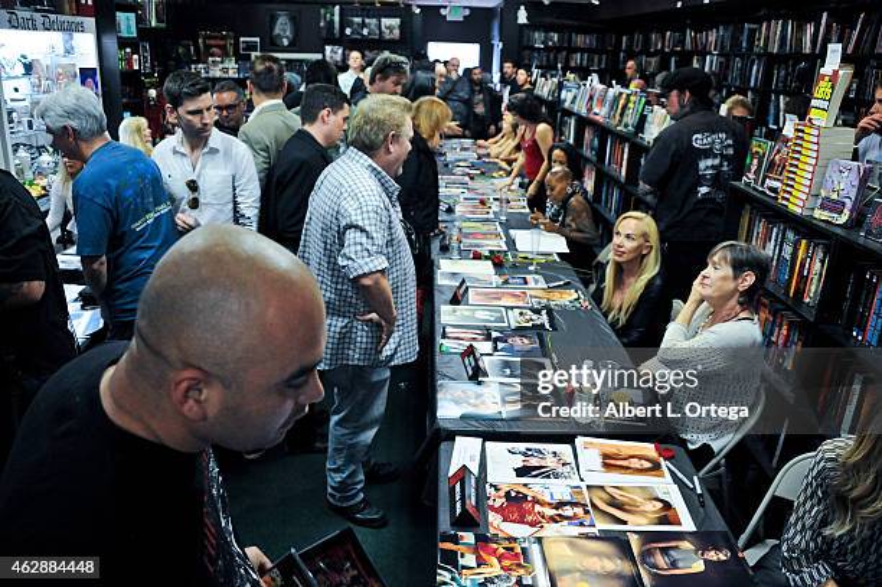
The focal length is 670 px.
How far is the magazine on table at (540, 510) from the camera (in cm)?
167.3
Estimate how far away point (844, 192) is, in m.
2.52
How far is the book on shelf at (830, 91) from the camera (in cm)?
265.8
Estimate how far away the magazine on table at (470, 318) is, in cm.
284.0
